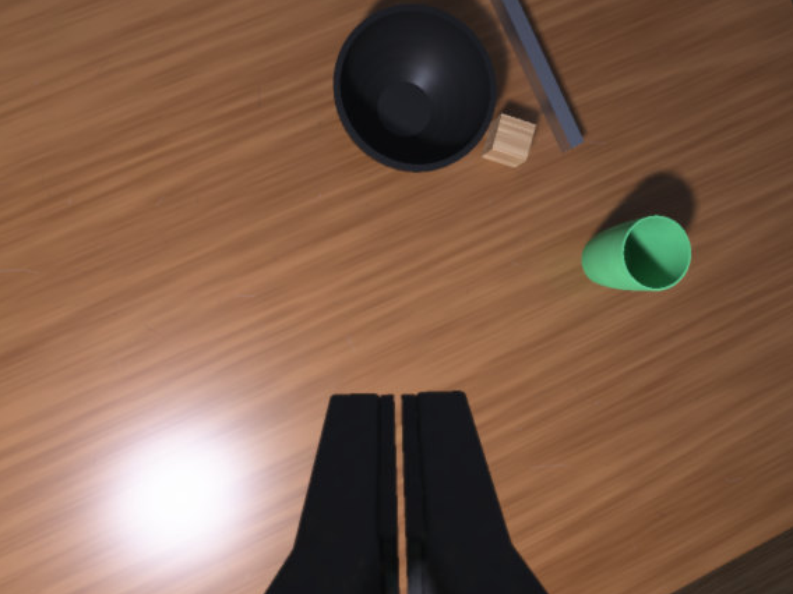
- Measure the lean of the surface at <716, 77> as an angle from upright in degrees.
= 90
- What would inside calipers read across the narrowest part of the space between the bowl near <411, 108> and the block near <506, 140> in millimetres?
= 14
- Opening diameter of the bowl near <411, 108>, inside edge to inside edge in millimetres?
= 91
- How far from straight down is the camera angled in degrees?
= 9
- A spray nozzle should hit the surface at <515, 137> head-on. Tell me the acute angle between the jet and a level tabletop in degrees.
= 90
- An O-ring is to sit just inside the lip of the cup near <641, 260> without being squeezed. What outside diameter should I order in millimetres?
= 43
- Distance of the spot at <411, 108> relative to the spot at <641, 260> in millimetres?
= 188
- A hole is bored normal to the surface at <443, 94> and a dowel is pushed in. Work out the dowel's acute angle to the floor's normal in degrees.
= 41
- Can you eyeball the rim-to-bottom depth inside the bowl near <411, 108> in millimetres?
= 42
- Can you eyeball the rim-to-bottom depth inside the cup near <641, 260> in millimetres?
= 61
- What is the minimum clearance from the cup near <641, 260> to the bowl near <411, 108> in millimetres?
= 102
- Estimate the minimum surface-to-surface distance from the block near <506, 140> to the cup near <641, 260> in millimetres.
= 70
